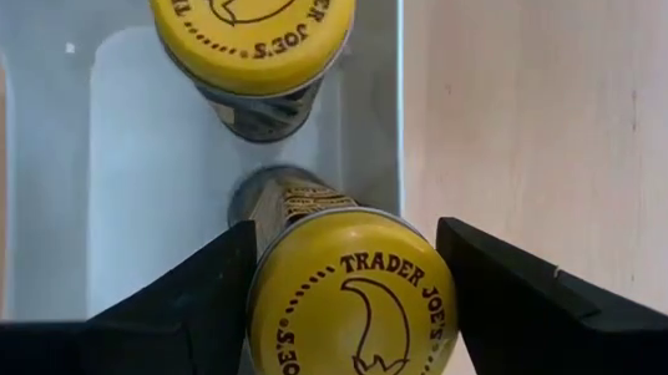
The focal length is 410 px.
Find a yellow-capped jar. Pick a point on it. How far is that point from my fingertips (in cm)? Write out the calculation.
Where the fingertips would meet: pixel (341, 242), depth ≈ 10.9 cm
Yellow-capped jar: pixel (252, 8), depth ≈ 8.8 cm
Forward = object depth − fingertip depth = 8.8 − 10.9 = -2.1 cm
Right of the fingertips ≈ -2.1 cm
Down from the fingertips ≈ -5.4 cm
Total distance = √(forward² + right² + down²) = √((-2.1)² + (-2.1)² + (-5.4)²) = 6.2 cm
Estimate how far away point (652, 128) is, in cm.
21.4
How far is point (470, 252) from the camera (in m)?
0.087
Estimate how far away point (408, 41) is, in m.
0.207
